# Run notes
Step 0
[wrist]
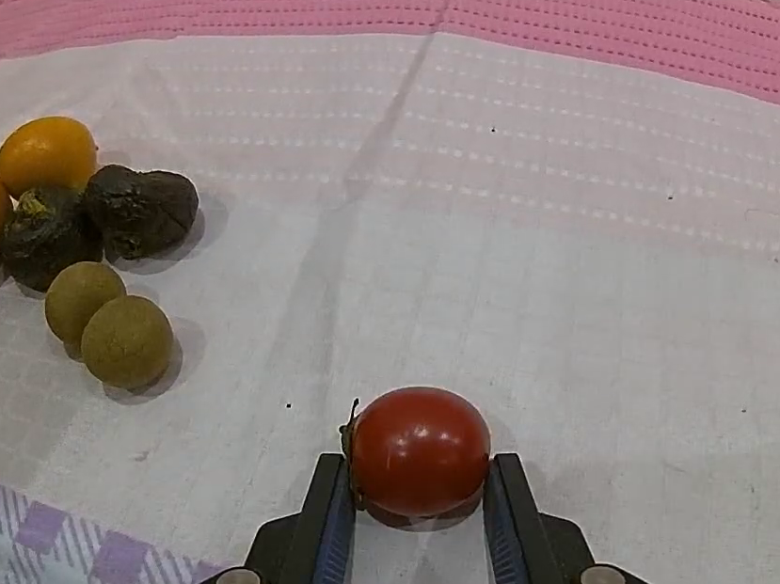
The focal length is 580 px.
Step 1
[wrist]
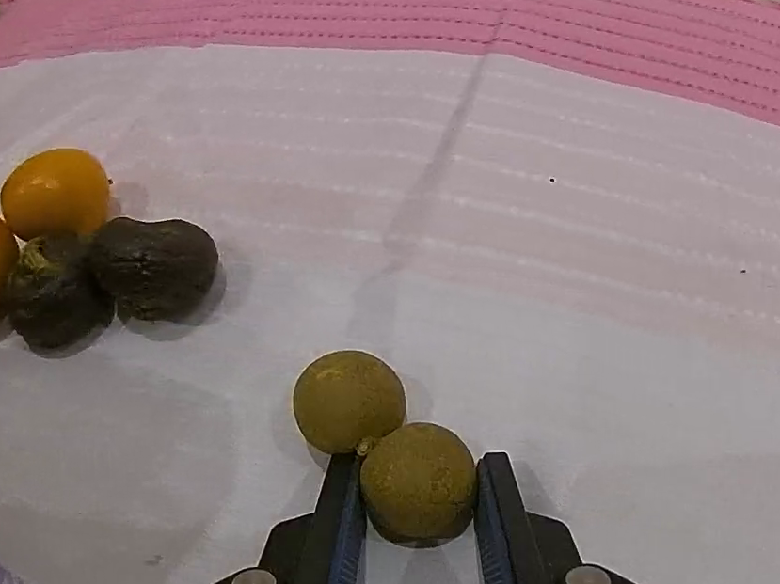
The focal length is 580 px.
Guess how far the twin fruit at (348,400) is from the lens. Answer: Looks like 120 mm.
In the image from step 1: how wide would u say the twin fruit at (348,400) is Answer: Roughly 25 mm.
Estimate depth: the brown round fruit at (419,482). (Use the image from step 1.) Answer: It's about 110 mm away.
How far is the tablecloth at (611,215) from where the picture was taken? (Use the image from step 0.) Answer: About 184 mm.
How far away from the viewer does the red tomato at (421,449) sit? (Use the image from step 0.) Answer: I'd say 110 mm.
